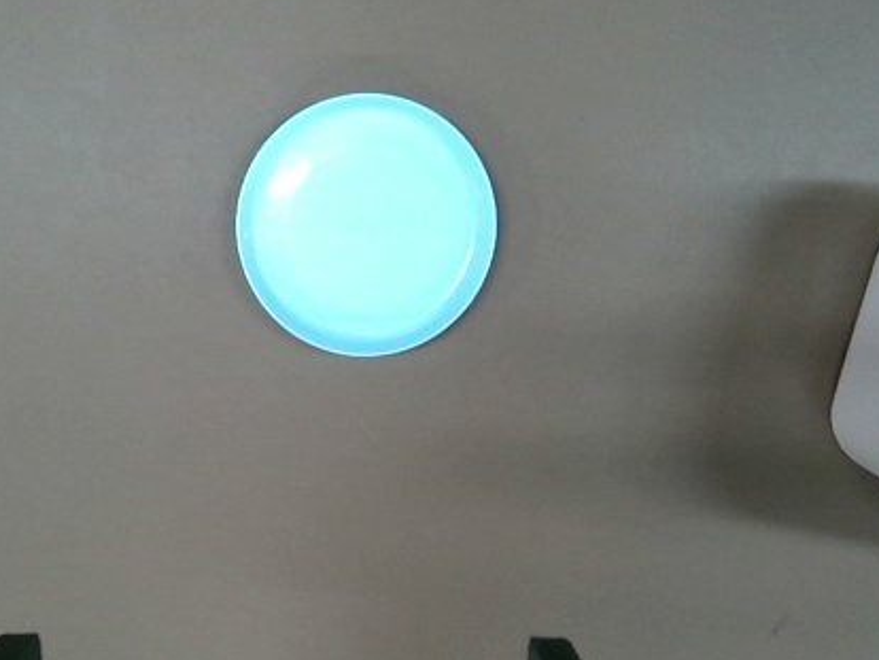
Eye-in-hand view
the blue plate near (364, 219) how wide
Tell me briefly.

7.3 in

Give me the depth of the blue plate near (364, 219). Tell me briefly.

The blue plate near (364, 219) sits about 23.4 in away.

